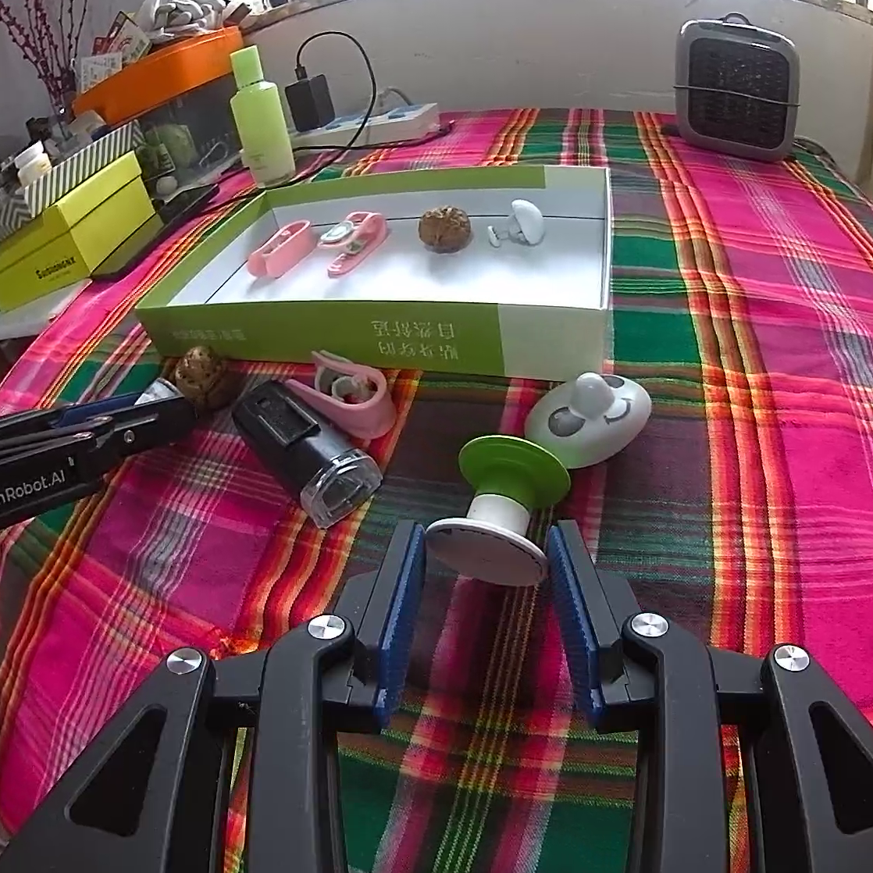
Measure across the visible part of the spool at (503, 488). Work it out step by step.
Actual span ≈ 4.1 cm
Endpoints: (478, 578), (518, 438)
Span in pixels = √((518 - 478)² + (578 - 438)²) = 146 px
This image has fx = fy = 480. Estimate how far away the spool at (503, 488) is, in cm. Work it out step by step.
Distance = focal length × actual span / span in pixels = 480 × 4.1 / 146 = 13.5 cm
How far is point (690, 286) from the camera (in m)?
0.22
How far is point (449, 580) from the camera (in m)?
0.14
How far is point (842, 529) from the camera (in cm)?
12.5
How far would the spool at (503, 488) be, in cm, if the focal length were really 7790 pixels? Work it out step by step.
Distance = focal length × actual span / span in pixels = 7790 × 4.1 / 146 = 218.8 cm
